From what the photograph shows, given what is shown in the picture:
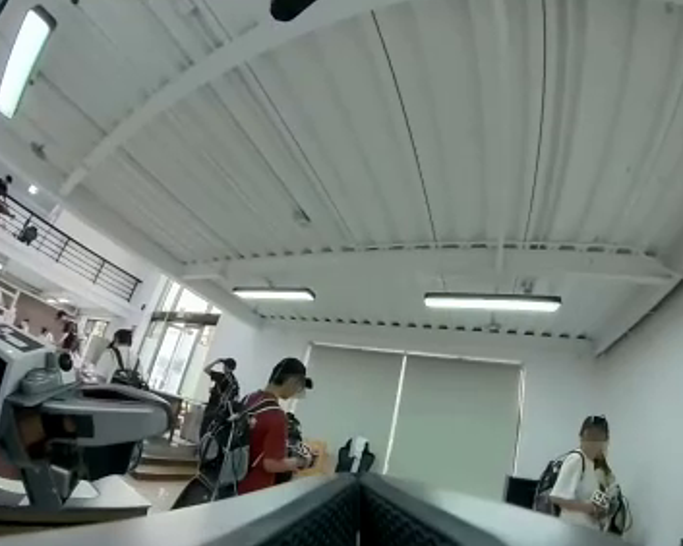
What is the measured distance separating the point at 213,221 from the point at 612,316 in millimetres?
4476

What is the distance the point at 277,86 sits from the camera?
159.9cm

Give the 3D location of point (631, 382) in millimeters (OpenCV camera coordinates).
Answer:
(3096, 999, 2116)

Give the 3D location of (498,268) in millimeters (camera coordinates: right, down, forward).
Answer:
(1212, -74, 2118)

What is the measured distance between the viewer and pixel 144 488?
7.957ft

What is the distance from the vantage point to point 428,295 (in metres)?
2.536

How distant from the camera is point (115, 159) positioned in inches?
92.20

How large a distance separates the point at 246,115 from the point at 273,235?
134.4 cm

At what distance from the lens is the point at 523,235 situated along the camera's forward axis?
2.052 metres

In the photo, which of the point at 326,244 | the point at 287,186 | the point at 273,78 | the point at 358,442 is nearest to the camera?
the point at 273,78

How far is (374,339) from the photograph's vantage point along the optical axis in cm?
453.3

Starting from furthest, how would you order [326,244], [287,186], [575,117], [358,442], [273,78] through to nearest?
[358,442], [326,244], [287,186], [273,78], [575,117]

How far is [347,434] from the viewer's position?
402.3 cm

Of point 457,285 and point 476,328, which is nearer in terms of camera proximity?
point 457,285

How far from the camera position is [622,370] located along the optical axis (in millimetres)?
2377

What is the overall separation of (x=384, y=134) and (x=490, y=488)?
162.93 inches

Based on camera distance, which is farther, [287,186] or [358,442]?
[358,442]

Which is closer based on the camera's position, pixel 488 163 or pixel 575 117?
pixel 575 117

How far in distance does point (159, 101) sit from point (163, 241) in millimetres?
2431

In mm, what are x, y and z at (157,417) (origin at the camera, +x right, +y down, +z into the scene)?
(-182, 131, 237)

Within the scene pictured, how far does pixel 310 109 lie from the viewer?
5.564ft

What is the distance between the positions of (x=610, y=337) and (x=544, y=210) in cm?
218.0

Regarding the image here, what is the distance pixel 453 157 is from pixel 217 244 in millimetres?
2768
